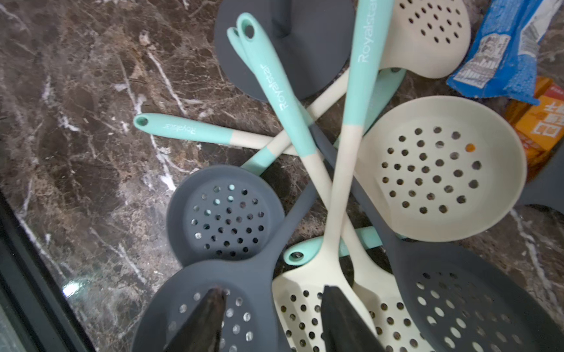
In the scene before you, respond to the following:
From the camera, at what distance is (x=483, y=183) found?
15.9cm

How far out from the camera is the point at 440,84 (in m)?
0.21

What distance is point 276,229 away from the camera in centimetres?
18.7

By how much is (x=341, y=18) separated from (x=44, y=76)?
0.33m

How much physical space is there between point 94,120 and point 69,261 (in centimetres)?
14.5

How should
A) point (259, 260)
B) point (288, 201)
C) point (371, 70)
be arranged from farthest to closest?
point (288, 201) → point (259, 260) → point (371, 70)

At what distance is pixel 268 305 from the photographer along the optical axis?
174 millimetres

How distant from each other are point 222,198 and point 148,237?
9.7 centimetres

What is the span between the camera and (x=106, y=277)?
22.1cm

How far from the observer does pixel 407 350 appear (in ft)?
0.58

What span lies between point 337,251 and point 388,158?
8.9 centimetres

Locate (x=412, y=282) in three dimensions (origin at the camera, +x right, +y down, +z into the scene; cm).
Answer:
(10.0, 7.6, 17.2)

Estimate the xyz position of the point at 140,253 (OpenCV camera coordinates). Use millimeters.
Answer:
(-146, 75, 220)

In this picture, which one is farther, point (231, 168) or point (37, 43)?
point (37, 43)

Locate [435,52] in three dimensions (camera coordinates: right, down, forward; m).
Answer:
(0.116, -0.087, 0.170)

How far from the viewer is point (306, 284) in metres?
0.20

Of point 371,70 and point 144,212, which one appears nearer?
point 371,70

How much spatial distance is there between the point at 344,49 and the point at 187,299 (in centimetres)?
24.9

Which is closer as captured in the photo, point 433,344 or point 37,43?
point 433,344

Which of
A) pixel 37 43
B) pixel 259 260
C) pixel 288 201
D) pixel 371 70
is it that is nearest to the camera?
pixel 371 70

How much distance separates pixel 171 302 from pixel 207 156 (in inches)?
4.86

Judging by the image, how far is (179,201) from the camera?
0.608 feet

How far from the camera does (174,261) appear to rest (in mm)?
216
